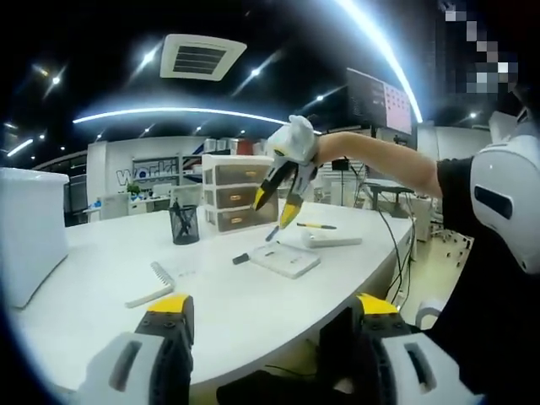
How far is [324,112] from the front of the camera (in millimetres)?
3944

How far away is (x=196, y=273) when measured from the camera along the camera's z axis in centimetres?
28.4

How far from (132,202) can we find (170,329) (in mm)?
2918

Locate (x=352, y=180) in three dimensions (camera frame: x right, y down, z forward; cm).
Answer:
(229.4, -98.5, 479.3)

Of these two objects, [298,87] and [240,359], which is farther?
[298,87]

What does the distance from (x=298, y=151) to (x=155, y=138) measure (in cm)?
568.2

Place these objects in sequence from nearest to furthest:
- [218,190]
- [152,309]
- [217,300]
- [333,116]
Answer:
[152,309], [217,300], [218,190], [333,116]

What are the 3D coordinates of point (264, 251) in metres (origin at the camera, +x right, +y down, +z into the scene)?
(-0.019, 0.074, 0.360)

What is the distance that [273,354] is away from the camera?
13.6 centimetres

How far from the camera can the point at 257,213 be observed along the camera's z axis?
58.1cm

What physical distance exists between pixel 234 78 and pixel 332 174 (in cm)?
381.3

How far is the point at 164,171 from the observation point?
4.377 meters

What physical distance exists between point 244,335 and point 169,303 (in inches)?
4.12

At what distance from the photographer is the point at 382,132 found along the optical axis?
397.9 centimetres

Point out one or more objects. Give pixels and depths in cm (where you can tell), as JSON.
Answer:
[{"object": "large white box", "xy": [29, 232]}, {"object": "blue pen", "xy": [272, 234], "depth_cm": 49.9}, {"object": "black mesh pen cup", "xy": [184, 224]}, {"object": "marker", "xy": [241, 258], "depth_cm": 33.4}, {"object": "white strip", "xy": [152, 295], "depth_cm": 19.3}, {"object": "yellow-and-black pen", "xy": [315, 225], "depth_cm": 58.0}]

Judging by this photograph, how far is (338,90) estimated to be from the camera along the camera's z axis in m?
2.792

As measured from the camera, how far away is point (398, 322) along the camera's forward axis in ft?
0.201

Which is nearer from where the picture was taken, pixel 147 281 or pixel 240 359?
pixel 240 359
